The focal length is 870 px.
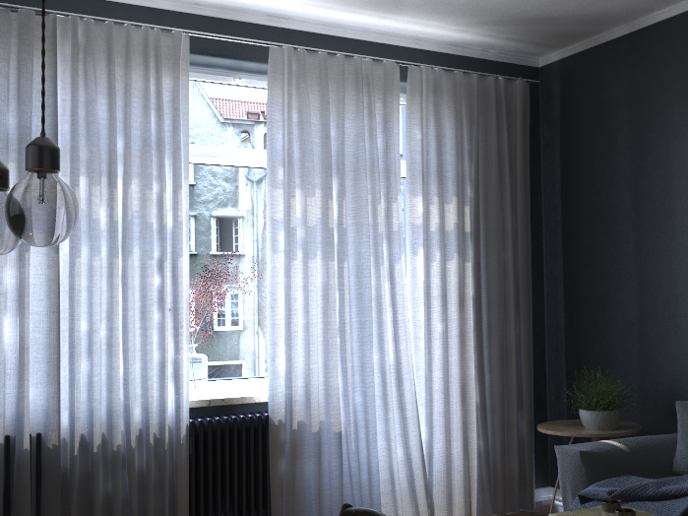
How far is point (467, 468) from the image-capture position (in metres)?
5.28

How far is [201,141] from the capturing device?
16.7 ft

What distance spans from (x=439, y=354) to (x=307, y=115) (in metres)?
1.63

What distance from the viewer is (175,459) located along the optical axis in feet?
14.7

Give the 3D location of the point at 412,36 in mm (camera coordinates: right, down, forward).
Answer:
(433, -1385, 5463)

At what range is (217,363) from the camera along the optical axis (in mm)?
5061

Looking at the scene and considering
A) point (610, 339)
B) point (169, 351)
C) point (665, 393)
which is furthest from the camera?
point (610, 339)

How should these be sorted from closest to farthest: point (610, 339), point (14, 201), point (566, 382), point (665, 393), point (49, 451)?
1. point (14, 201)
2. point (49, 451)
3. point (665, 393)
4. point (610, 339)
5. point (566, 382)

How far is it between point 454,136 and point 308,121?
1009 mm

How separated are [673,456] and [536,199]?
2.08 m

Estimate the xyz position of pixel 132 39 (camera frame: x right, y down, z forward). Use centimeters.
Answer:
(-108, -111, 456)

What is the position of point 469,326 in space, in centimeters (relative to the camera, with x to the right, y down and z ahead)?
(77, 42, 532)

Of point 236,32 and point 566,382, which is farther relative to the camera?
point 566,382

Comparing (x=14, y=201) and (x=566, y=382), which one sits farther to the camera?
(x=566, y=382)

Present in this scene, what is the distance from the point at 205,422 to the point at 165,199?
3.91 ft

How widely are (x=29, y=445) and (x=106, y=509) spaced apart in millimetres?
499

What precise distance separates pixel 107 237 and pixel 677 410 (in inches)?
119

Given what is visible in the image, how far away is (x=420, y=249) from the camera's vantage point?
5245 mm

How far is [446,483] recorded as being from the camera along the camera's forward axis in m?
5.23

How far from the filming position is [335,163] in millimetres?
5030

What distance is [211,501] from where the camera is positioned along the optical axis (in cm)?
462

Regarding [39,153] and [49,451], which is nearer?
[39,153]

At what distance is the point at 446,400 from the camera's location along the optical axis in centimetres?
525
